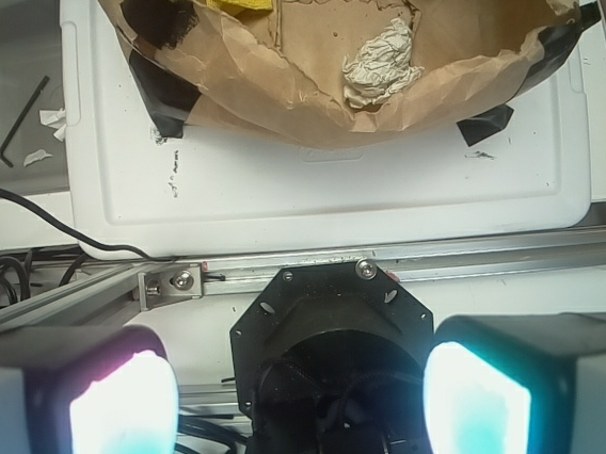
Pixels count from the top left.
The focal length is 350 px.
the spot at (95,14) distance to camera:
26.7 centimetres
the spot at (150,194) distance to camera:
26.6 centimetres
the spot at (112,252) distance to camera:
26.3 centimetres
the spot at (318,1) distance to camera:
27.3 centimetres
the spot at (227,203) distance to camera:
26.9 centimetres
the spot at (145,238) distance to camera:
26.4 centimetres
